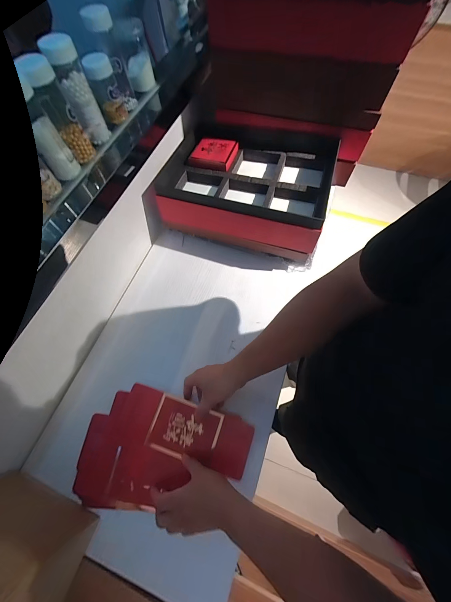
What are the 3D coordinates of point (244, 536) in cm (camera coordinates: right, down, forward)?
(2.3, 29.1, 29.3)

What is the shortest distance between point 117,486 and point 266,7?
0.80 metres

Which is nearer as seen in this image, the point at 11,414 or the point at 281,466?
the point at 11,414

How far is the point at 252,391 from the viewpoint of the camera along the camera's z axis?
487 millimetres

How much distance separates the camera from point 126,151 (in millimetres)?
498

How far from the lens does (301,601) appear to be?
0.24 m

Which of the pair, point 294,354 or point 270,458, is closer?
point 294,354

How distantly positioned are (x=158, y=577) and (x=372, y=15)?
90.1cm

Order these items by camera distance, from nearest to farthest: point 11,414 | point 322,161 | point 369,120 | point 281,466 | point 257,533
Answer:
point 257,533
point 11,414
point 369,120
point 322,161
point 281,466

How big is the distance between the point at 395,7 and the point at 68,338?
2.492ft

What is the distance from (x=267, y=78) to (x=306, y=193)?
0.27 m

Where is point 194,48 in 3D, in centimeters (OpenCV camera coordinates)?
(-8.8, -71.3, 66.9)

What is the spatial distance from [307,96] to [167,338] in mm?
649

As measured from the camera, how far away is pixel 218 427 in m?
0.43

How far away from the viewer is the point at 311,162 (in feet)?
1.89

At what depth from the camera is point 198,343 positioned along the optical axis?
1.667ft

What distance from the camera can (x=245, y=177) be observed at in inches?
21.55

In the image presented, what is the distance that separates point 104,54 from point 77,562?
79.6cm

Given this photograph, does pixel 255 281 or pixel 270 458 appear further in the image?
pixel 270 458

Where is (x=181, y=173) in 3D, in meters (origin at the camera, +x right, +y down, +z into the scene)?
(-0.104, -0.300, 0.559)

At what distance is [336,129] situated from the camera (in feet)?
1.68

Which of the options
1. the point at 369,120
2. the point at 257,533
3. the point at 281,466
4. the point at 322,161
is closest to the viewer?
the point at 257,533

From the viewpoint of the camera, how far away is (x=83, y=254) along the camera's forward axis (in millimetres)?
483
